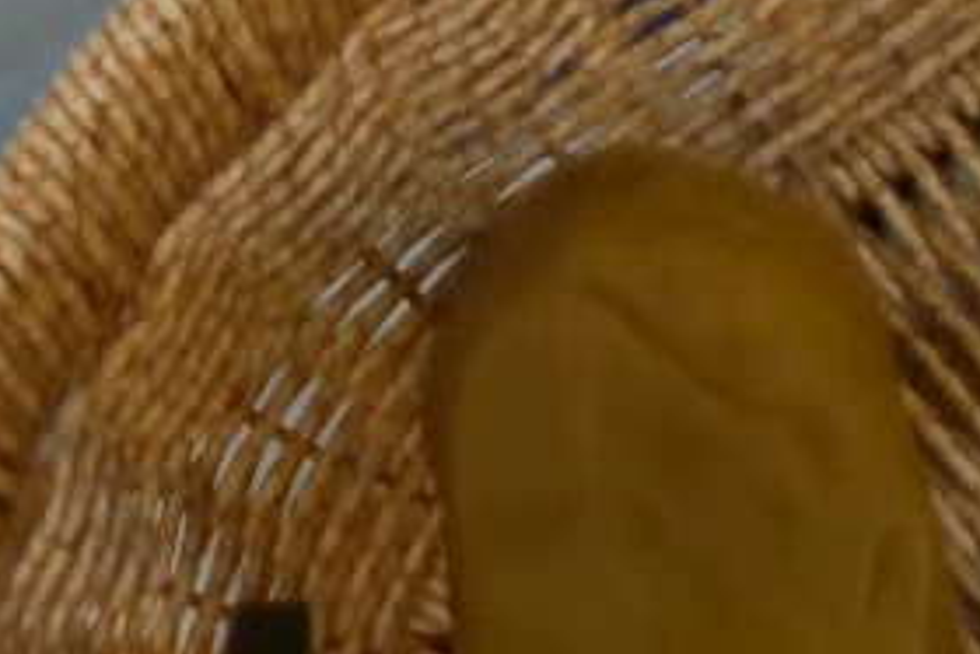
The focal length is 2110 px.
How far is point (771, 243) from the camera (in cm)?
22.9
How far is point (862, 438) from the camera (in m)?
0.21
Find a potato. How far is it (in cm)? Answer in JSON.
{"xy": [705, 575], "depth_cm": 20.9}
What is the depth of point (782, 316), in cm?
22.2
